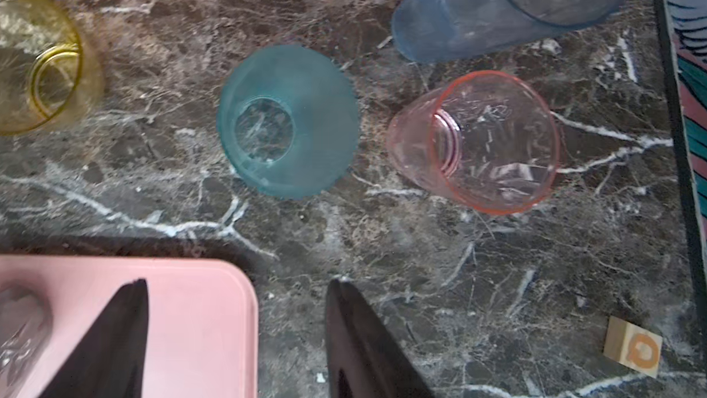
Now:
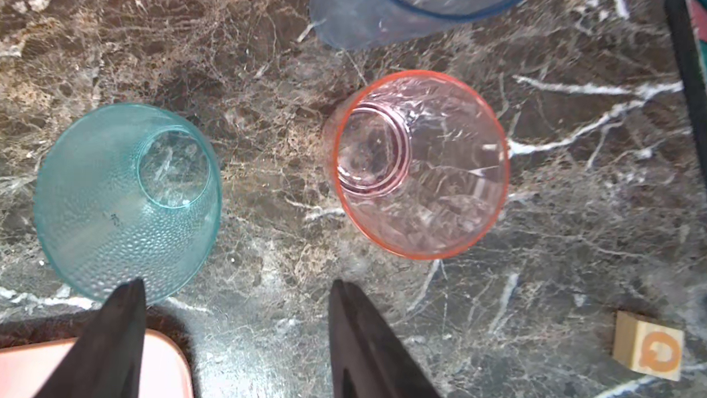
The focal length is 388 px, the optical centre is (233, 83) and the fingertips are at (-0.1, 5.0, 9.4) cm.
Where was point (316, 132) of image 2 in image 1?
[384, 123]
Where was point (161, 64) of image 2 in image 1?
[265, 44]
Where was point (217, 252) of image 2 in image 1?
[289, 207]
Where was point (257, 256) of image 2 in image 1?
[322, 217]
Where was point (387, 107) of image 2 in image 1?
[447, 112]
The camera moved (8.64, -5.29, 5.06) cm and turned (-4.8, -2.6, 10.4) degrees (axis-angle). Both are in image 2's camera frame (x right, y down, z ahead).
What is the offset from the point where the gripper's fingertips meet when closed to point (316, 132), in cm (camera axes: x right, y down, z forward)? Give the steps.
Match in image 1: (384, 123)
Lens distortion: small
With the camera's turn undone = (384, 123) rotated by (4.8, 2.6, -10.4) degrees = (406, 61)
Shift in x = 406 - 316 = 90 px
Pixels from centre = 406 - 233 = 173 px
Depth = (focal length * move right - pixels from centre * move ahead) / shift = (388 * 8.64 - 173 * 5.06) / 90 = (3352.32 - 875.38) / 90 = 2476.94 / 90 = 27.5 cm
Right of the camera: about 5.9 cm
Down from the camera: about 3.3 cm
Offset = (right, down, depth) - fingertips = (5.9, 3.3, 27.5) - (-0.1, 5.0, 9.4) = (6.0, -1.7, 18.1) cm
Between the fingers? no
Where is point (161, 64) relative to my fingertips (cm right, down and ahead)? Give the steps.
Match in image 1: (265, 44)
Lens distortion: small
With the camera's turn undone = (265, 44) rotated by (4.8, 2.6, -10.4) degrees = (273, 4)
Shift in x = 273 - 161 = 112 px
Pixels from centre = 273 - 233 = 40 px
Depth = (focal length * move right - pixels from centre * move ahead) / shift = (388 * 8.64 - 40 * 5.06) / 112 = (3352.32 - 202.4) / 112 = 3149.92 / 112 = 28.1 cm
Right of the camera: about -5.2 cm
Down from the camera: about -1.2 cm
Offset = (right, down, depth) - fingertips = (-5.2, -1.2, 28.1) - (-0.1, 5.0, 9.4) = (-5.1, -6.2, 18.7) cm
Between the fingers? no
